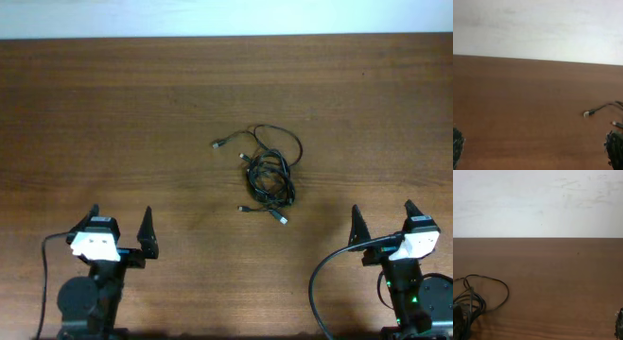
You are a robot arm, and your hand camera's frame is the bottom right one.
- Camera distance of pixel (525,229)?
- 63.1 centimetres.
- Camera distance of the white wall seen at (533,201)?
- 57.7 centimetres.
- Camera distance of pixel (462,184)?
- 58.3 centimetres.
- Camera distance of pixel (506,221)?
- 62.6 centimetres.
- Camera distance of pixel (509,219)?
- 62.0 centimetres.
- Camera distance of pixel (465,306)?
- 33.8 centimetres.
